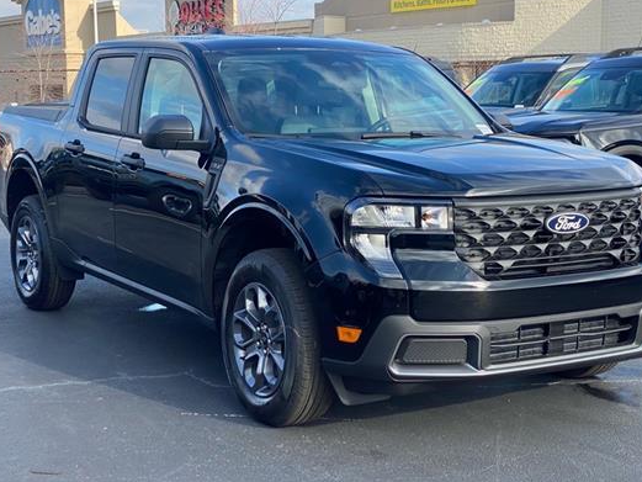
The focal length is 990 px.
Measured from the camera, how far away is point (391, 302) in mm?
4146

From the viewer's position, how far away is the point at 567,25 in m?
30.3

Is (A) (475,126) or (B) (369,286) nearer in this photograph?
(B) (369,286)

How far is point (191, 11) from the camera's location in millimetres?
36575

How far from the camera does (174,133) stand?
5.14 meters

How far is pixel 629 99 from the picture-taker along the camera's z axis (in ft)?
33.8

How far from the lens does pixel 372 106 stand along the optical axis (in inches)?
223

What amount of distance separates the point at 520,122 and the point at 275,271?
232 inches

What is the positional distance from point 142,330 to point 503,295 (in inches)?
131

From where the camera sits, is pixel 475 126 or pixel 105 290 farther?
pixel 105 290

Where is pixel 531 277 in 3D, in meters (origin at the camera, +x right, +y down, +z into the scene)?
(0.93, 0.16, 4.31)

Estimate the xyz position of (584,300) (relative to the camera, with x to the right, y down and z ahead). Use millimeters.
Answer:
(1178, 264, 4380)

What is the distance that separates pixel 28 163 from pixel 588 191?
4.38m

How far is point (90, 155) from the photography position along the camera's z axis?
6354 millimetres

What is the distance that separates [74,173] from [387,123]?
227 centimetres

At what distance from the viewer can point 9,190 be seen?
306 inches

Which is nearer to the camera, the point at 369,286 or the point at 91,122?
the point at 369,286

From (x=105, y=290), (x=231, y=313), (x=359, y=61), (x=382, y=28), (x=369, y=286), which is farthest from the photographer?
(x=382, y=28)

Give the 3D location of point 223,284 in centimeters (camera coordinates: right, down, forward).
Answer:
(-51, 23, 518)

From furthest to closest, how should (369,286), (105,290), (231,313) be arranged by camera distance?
(105,290) > (231,313) > (369,286)

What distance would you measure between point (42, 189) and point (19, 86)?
4024cm

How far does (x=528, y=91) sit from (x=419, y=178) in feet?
32.1

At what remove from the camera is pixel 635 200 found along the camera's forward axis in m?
4.65
